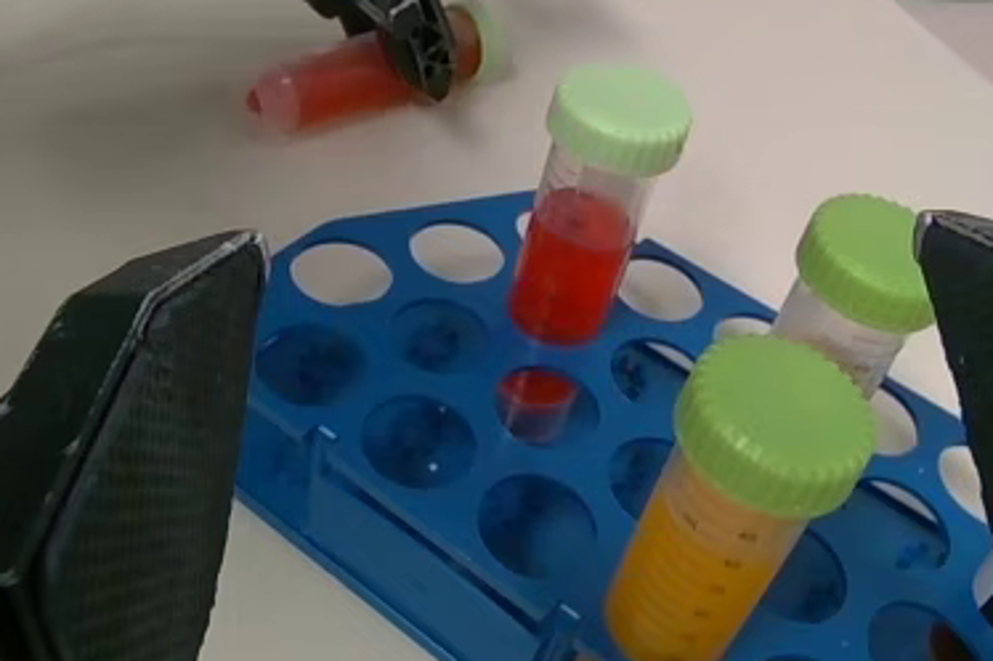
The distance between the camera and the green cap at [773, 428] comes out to 7.1 inches.
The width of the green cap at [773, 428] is 1.3 inches.
